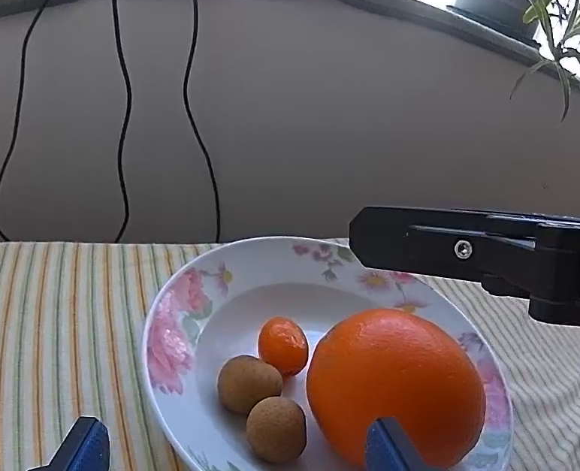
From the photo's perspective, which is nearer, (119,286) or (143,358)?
(143,358)

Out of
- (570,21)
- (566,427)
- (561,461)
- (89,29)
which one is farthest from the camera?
(570,21)

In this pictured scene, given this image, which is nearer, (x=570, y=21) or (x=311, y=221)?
(x=570, y=21)

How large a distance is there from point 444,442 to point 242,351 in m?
0.11

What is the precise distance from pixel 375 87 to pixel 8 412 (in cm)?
43.0

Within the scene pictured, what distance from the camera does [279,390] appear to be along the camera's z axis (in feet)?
0.61

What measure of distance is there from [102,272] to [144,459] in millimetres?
121

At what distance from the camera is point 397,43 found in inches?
17.31

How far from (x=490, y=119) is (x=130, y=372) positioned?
20.15 inches

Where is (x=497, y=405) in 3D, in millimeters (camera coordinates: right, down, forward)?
(104, 78, 199)

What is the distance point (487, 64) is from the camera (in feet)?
1.59

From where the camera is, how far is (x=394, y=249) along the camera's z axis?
0.437 ft

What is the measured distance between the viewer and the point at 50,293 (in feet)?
0.73

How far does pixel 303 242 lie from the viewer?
266 mm

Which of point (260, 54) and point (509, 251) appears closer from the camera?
point (509, 251)

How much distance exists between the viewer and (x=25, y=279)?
22.6cm

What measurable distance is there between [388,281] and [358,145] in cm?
26.0

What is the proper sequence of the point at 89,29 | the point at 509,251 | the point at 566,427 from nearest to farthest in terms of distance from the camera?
the point at 509,251
the point at 566,427
the point at 89,29

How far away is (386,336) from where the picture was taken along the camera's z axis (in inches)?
6.49

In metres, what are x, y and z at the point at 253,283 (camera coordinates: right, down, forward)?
(-0.019, 0.025, 0.243)

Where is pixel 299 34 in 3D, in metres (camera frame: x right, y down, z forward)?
(0.012, -0.187, 0.402)

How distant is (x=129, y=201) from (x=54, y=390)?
0.909ft

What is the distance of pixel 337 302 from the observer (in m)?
0.26
